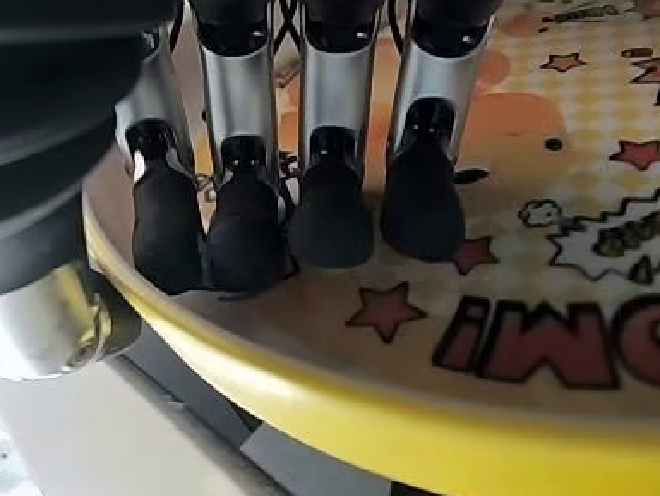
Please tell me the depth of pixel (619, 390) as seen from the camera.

3.7 inches

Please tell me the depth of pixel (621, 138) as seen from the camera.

6.1 inches

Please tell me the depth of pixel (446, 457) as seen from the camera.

3.2 inches

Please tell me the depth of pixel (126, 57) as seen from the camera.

2.5 inches

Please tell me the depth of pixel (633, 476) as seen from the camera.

2.9 inches

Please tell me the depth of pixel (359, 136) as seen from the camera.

4.9 inches

